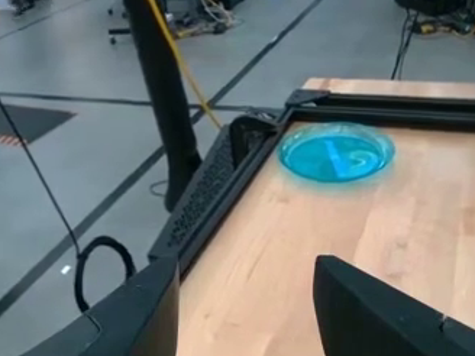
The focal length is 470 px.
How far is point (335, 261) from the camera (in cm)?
10.2
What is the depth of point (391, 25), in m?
3.870
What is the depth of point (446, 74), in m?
2.930
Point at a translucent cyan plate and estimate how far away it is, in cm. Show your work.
Location: (338, 152)
Endpoints: (280, 152), (394, 152)
Apparent size = 394 − 280 = 114 px
Actual size ≈ 15.4 cm
Distance from the camera = focal length × actual size / apparent size = 470 × 15.4 / 114 = 63.5 cm
